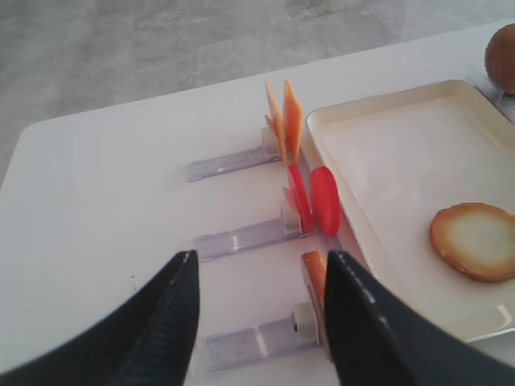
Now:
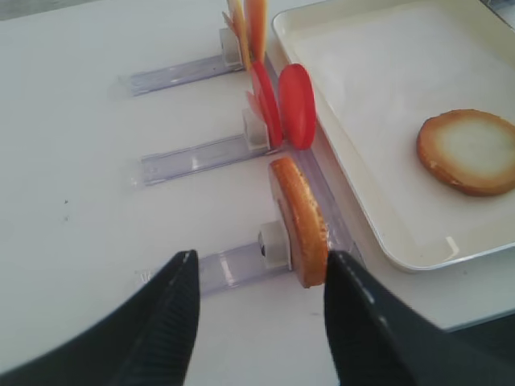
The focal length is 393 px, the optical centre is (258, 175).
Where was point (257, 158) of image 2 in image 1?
[291, 241]
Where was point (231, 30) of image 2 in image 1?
[271, 129]
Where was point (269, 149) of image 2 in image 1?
[302, 233]
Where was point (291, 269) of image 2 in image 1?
[319, 345]
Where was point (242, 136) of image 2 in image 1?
[279, 220]
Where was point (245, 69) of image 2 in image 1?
[282, 160]
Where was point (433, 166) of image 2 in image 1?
[443, 254]
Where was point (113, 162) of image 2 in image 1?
[171, 240]
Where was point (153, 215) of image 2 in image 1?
[203, 289]
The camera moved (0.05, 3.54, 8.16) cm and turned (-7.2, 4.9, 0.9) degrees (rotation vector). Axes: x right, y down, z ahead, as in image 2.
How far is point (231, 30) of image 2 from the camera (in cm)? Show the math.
In image 1: (271, 129)
Lens distortion: small
Corrected for the turn = (271, 129) rotated by (7.2, -4.9, -0.9) degrees = (236, 78)
Disparity in y = 78 − 30 = 48 px
Pixels from centre = 78 − 175 = -97 px
Depth = (focal length × move down − pixels from centre × move ahead) / disparity = (393 × 3.54 − (-97) × 8.16) / 48 = (1391.22 − (-791.52)) / 48 = 2182.74 / 48 = 45.5 cm
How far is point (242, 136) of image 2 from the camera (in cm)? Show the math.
In image 1: (279, 220)
Lens distortion: small
Corrected for the turn = (279, 220) rotated by (7.2, -4.9, -0.9) degrees = (246, 170)
Disparity in y = 170 − 136 = 34 px
Pixels from centre = 170 − 175 = -5 px
Depth = (focal length × move down − pixels from centre × move ahead) / disparity = (393 × 3.54 − (-5) × 8.16) / 34 = (1391.22 − (-40.8)) / 34 = 1432.02 / 34 = 42.1 cm
